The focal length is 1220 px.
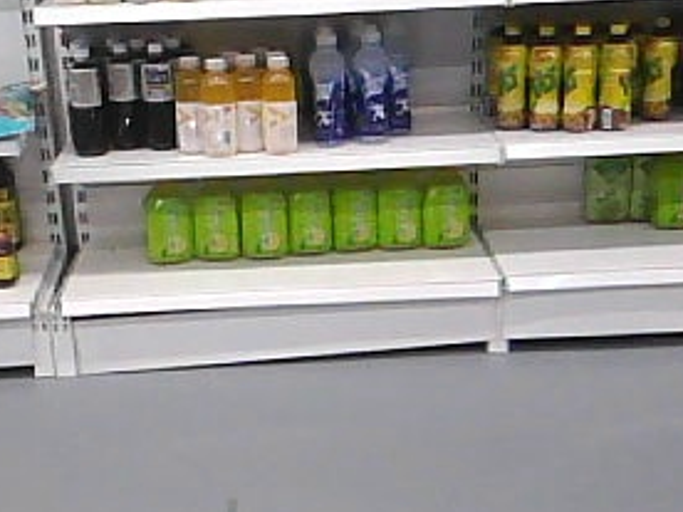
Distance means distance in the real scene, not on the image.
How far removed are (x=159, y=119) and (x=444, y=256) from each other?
0.644 meters

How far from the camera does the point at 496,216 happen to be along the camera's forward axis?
8.887 ft

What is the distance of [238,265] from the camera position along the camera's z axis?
255.7 cm

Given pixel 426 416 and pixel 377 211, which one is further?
pixel 377 211

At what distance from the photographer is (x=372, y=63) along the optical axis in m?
2.406

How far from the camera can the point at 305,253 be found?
258.3 centimetres

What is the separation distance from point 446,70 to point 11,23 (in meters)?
0.918

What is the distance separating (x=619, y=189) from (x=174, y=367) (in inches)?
40.27

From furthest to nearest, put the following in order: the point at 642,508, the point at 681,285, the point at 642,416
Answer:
the point at 681,285
the point at 642,416
the point at 642,508

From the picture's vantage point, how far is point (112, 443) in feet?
7.080

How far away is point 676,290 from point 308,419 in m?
0.789

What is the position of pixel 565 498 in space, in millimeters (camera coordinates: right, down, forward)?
(356, 388, 1940)

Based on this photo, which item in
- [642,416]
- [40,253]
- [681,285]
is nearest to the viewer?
[642,416]

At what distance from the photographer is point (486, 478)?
79.00 inches

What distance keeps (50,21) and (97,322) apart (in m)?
0.576

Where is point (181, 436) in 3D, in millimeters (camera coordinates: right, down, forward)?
(-289, 326, 2180)

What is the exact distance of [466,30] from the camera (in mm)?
2649

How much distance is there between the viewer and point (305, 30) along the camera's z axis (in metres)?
2.547

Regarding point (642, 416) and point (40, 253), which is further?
point (40, 253)

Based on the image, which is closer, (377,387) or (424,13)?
(377,387)

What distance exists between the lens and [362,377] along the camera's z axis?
2388 mm

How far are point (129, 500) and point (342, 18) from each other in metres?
1.090

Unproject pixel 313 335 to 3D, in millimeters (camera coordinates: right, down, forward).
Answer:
(-59, 159, 2437)
